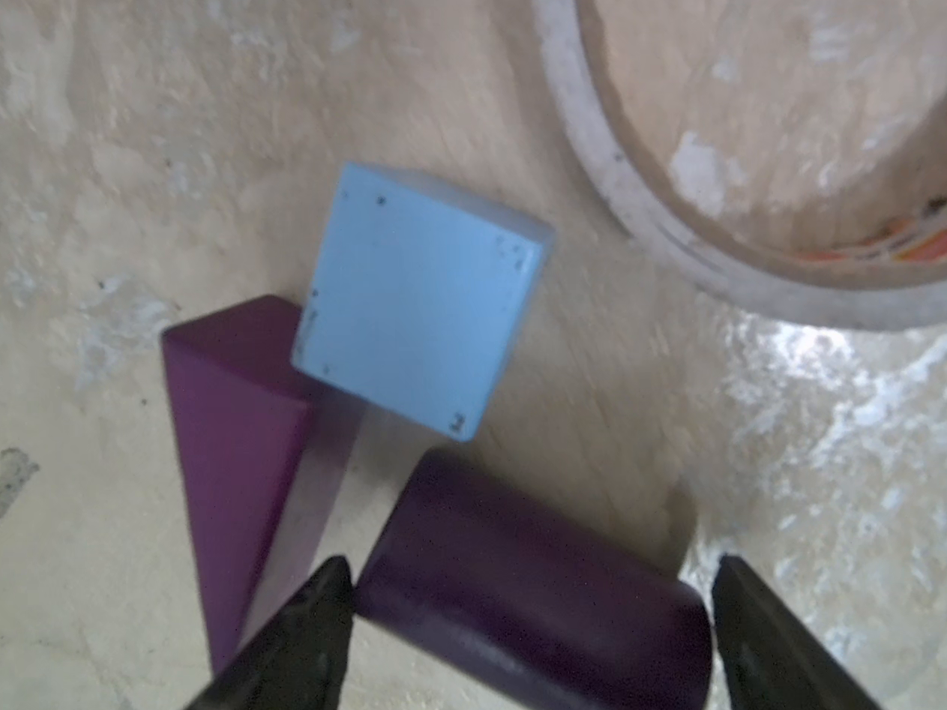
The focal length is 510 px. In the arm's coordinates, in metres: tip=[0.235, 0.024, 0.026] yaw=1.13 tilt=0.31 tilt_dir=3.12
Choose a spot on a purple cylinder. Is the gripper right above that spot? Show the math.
Purple cylinder: at (525, 624)
Going straight down, the gripper lands at: (538, 596)
Gap right in the picture ≈ 0.000 m
Gap up in the picture ≈ 0.001 m
Picture right, in the arm's axes = (cos(yaw), sin(yaw)) = (cos(1.13), sin(1.13)) = (0.427, 0.904)
Picture up, in the arm's axes = (-sin(yaw), cos(yaw)) = (-0.904, 0.427)
Move = gap right · picture right + gap up · picture up = 0.000 · (0.427, 0.904) + 0.001 · (-0.904, 0.427) = (-0.001, 0.000) m
New position = tip + move = (0.235, 0.024) + (-0.001, 0.000) = (0.234, 0.024) m
Distance to move = √((-0.001)² + 0.000²) = 0.001 m
Lined up (within 0.02 m)? 0.001 < 0.02, so yes
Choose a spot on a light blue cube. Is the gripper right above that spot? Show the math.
Light blue cube: at (424, 298)
Going straight down, the gripper lands at: (538, 596)
Gap right in the picture ≈ -0.015 m
Gap up in the picture ≈ 0.055 m
Picture right, in the arm's axes = (cos(yaw), sin(yaw)) = (cos(1.13), sin(1.13)) = (0.427, 0.904)
Picture up, in the arm's axes = (-sin(yaw), cos(yaw)) = (-0.904, 0.427)
Move = gap right · picture right + gap up · picture up = -0.015 · (0.427, 0.904) + 0.055 · (-0.904, 0.427) = (-0.056, 0.010) m
New position = tip + move = (0.235, 0.024) + (-0.056, 0.010) = (0.179, 0.034) m
Distance to move = √((-0.056)² + 0.010²) = 0.057 m
Lined up (within 0.02 m)? 0.057 ≥ 0.02, so no
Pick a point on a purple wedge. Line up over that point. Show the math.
Purple wedge: at (237, 444)
Going straight down, the gripper lands at: (538, 596)
Gap right in the picture ≈ -0.047 m
Gap up in the picture ≈ 0.032 m
Picture right, in the arm's axes = (cos(yaw), sin(yaw)) = (cos(1.13), sin(1.13)) = (0.427, 0.904)
Picture up, in the arm's axes = (-sin(yaw), cos(yaw)) = (-0.904, 0.427)
Move = gap right · picture right + gap up · picture up = -0.047 · (0.427, 0.904) + 0.032 · (-0.904, 0.427) = (-0.049, -0.029) m
New position = tip + move = (0.235, 0.024) + (-0.049, -0.029) = (0.186, -0.005) m
Distance to move = √((-0.049)² + (-0.029)²) = 0.057 m
Lined up already (within 0.02 m)? 0.057 ≥ 0.02, so no
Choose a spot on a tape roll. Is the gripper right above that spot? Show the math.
Tape roll: at (570, 95)
Going straight down, the gripper lands at: (538, 596)
Gap right in the picture ≈ 0.006 m
Gap up in the picture ≈ 0.081 m
Picture right, in the arm's axes = (cos(yaw), sin(yaw)) = (cos(1.13), sin(1.13)) = (0.427, 0.904)
Picture up, in the arm's axes = (-sin(yaw), cos(yaw)) = (-0.904, 0.427)
Move = gap right · picture right + gap up · picture up = 0.006 · (0.427, 0.904) + 0.081 · (-0.904, 0.427) = (-0.071, 0.040) m
New position = tip + move = (0.235, 0.024) + (-0.071, 0.040) = (0.164, 0.064) m
Distance to move = √((-0.071)² + 0.040²) = 0.081 m
Lined up (within 0.02 m)? 0.081 ≥ 0.02, so no
